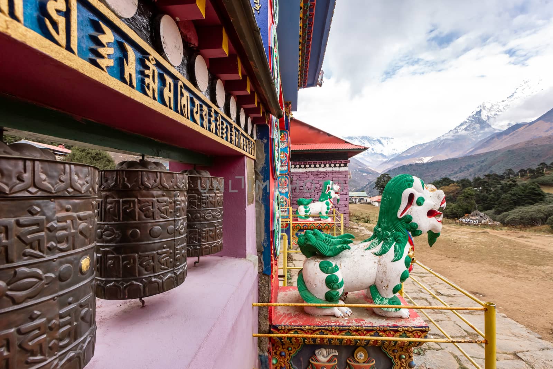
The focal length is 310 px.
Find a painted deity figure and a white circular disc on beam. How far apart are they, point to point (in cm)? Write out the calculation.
Painted deity figure: at (372, 252), depth ≈ 228.7 cm
White circular disc on beam: at (171, 40), depth ≈ 102.0 cm
Difference in the image plane ≈ 143.7 cm
Depth difference = 228.7 - 102.0 = 126.7 cm
Distance = √(difference in the image plane² + depth difference²) = √(143.7² + 126.7²) = 191.6 cm
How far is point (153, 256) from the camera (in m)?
1.067
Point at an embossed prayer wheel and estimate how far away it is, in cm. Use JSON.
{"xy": [141, 230], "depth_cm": 105.4}
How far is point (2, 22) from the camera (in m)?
0.590
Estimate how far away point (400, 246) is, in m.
2.247
